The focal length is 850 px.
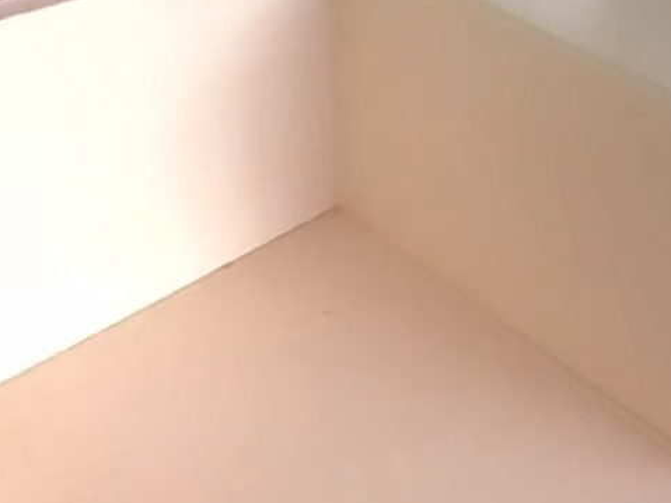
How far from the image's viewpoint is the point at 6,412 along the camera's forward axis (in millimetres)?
689

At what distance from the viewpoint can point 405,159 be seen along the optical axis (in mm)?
788

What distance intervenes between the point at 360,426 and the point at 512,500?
13.3 centimetres

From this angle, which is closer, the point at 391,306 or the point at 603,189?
the point at 603,189

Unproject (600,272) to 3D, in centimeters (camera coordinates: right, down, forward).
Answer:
(21.7, 1.7, 68.2)

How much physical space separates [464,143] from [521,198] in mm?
71

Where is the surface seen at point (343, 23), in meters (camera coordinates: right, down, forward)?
(0.009, -0.194, 0.750)

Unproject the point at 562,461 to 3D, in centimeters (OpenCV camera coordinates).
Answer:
(17.7, 16.5, 64.5)

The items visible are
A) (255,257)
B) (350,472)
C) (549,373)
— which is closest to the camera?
(350,472)

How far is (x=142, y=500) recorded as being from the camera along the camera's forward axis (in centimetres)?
61.4

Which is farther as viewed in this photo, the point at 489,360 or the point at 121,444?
the point at 489,360

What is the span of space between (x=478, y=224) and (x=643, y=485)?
27.0cm

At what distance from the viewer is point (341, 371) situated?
71.7cm

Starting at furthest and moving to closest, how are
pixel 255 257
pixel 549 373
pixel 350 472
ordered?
pixel 255 257 → pixel 549 373 → pixel 350 472

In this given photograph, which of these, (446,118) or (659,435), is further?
(446,118)

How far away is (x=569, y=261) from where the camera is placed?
2.303 feet

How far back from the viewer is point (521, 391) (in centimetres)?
69.8

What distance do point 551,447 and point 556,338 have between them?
0.109 m

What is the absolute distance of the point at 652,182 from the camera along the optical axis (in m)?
0.619

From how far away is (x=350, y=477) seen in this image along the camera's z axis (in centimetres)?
63.9

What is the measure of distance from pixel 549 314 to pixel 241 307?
0.271 m

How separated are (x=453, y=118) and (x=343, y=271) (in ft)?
0.562

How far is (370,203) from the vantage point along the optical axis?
82.3 cm
